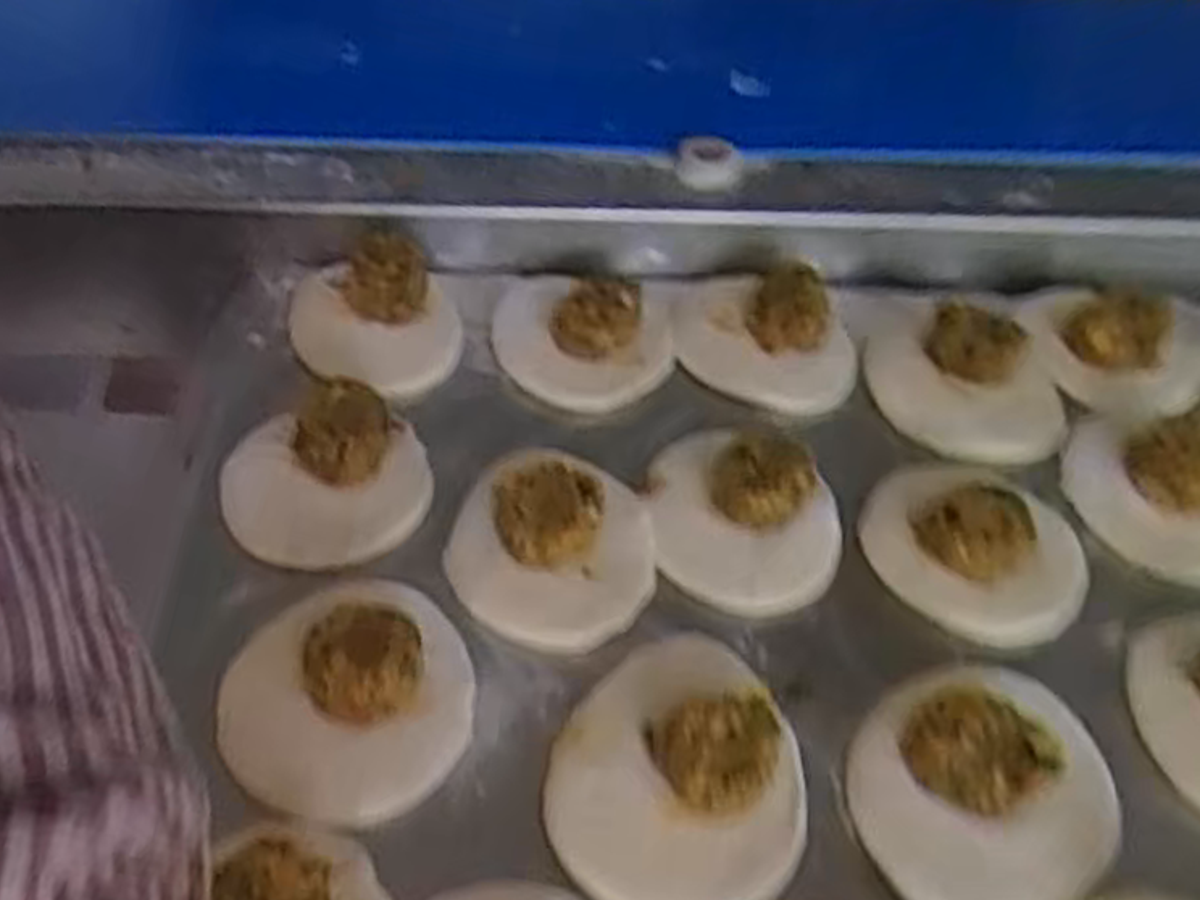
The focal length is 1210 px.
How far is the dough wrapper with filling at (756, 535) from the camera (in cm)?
49.0
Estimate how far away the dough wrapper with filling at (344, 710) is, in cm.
41.5
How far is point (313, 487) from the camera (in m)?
0.47
